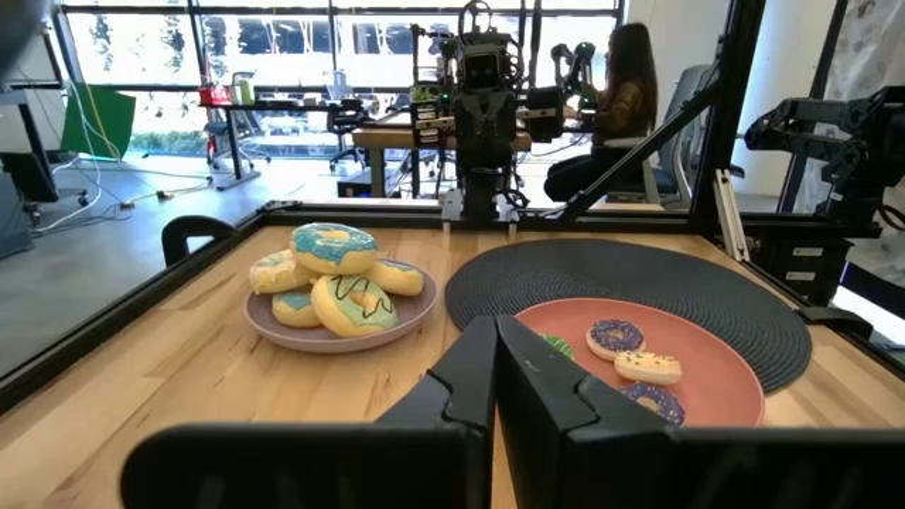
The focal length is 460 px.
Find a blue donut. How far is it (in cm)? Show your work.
Pixel: (334, 249)
Opposite edges: (290, 244), (376, 253)
Span in the image = √((376 − 290)² + (253 − 244)²) = 86 px
Real span ≈ 7.9 cm
Distance from the camera = focal length × real span ÷ span in the image = 460 × 7.9 ÷ 86 = 42.3 cm
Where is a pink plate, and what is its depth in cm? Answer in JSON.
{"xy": [717, 390], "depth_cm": 34.9}
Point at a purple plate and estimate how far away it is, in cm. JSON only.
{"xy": [308, 340], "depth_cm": 39.5}
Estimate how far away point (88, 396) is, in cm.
35.9
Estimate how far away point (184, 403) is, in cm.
35.4
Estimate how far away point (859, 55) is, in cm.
244.4
